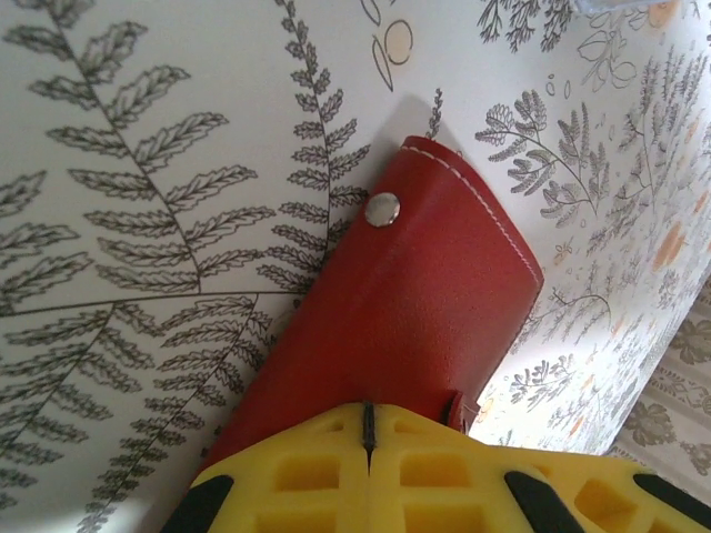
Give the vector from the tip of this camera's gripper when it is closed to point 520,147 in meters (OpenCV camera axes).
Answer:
(0.043, -0.068, 0.027)

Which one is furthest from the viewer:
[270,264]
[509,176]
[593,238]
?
[593,238]

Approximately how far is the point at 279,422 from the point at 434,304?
0.040 metres

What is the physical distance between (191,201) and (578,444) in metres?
0.458

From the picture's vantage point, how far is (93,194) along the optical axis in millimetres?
56

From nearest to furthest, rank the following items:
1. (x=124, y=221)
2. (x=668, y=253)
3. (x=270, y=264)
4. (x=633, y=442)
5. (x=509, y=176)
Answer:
(x=124, y=221) < (x=270, y=264) < (x=509, y=176) < (x=668, y=253) < (x=633, y=442)

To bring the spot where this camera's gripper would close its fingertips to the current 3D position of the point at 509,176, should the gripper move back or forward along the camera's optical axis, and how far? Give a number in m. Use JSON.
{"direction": "forward", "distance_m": 0.030}

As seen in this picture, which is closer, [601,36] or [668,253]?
[601,36]

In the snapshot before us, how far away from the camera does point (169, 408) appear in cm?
7.8

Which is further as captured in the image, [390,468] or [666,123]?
[666,123]

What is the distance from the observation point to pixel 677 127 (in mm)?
210

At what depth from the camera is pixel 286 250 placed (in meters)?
0.081

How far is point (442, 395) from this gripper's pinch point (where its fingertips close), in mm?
23

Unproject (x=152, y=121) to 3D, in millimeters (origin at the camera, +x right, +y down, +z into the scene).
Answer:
(-27, -19, 57)

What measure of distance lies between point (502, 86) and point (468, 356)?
0.220 feet

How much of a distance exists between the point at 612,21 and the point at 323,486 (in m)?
0.147

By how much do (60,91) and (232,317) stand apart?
0.142 feet

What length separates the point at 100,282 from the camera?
61 mm

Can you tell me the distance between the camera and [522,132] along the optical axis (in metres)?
0.119

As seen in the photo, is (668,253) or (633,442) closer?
(668,253)

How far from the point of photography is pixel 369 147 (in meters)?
0.084

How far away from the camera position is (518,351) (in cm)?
18.9

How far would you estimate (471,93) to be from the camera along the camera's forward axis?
9.8 cm

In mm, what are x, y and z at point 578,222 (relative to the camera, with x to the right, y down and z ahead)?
(88, -18, 174)

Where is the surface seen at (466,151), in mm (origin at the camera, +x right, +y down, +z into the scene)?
(26, -28, 105)

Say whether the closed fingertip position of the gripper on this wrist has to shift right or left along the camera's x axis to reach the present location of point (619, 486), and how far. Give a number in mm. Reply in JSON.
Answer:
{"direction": "right", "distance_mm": 55}

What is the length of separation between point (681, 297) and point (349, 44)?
542 mm
